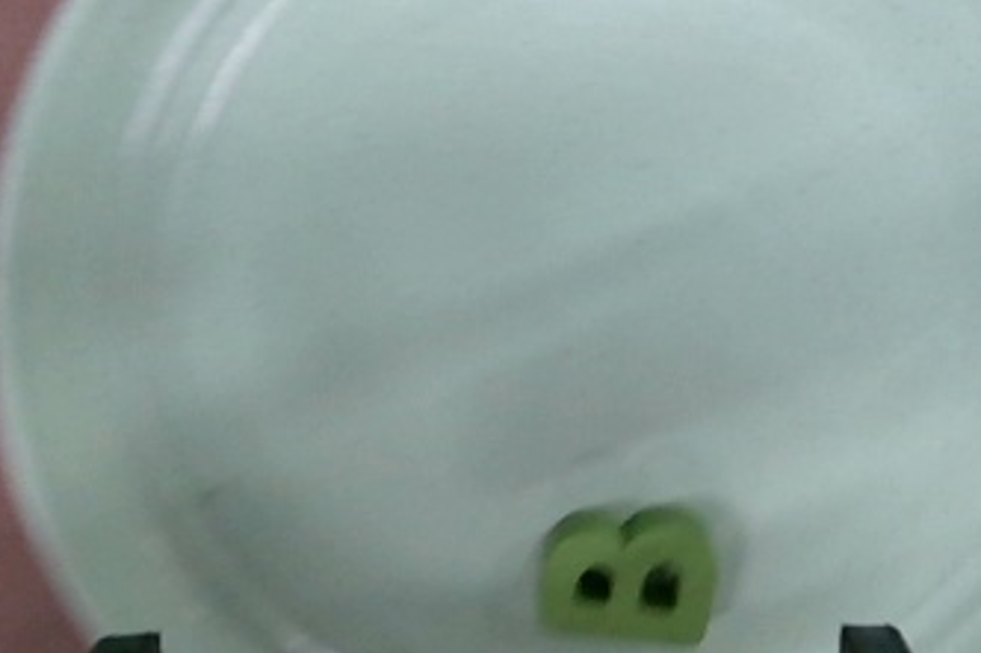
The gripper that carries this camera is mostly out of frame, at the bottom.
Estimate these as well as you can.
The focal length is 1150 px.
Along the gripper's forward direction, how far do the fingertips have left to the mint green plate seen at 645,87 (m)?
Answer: 0.034 m
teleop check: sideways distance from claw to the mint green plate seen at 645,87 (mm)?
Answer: 22 mm right
